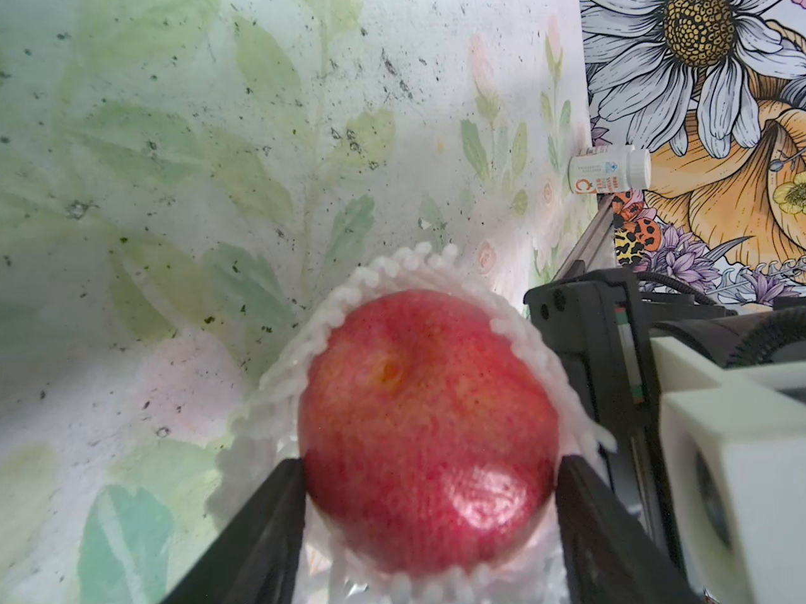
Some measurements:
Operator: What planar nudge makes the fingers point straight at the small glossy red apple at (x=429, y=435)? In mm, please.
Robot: Left by 2 mm / up by 20 mm
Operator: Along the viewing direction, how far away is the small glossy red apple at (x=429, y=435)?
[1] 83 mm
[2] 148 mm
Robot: [1] 83 mm
